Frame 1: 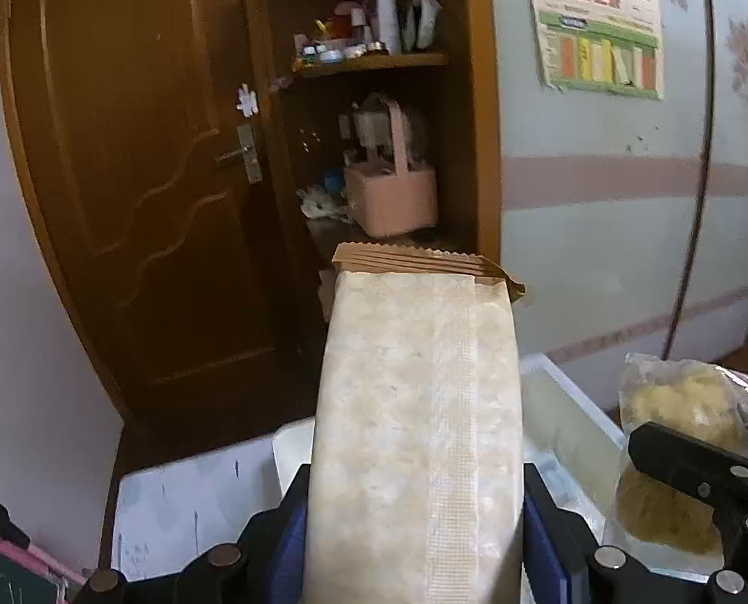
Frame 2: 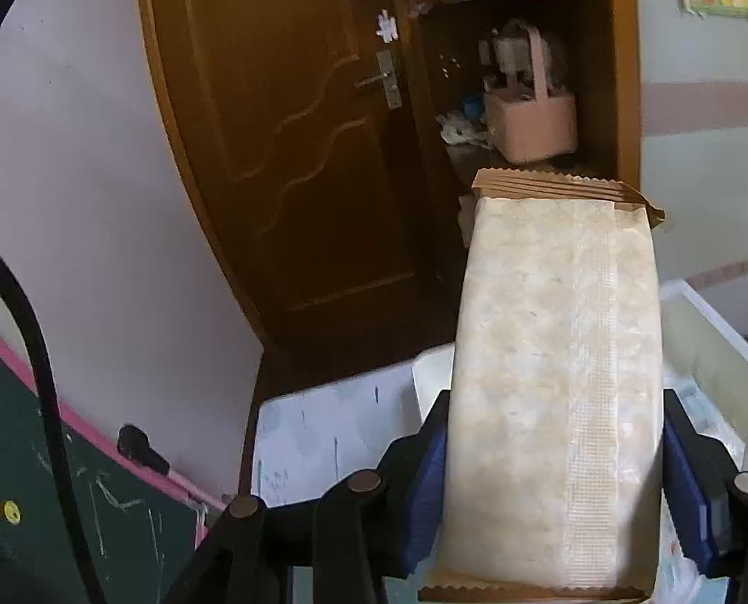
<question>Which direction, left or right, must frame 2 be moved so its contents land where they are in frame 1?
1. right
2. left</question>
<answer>2</answer>
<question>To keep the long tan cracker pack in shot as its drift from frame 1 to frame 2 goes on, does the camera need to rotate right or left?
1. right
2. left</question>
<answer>1</answer>
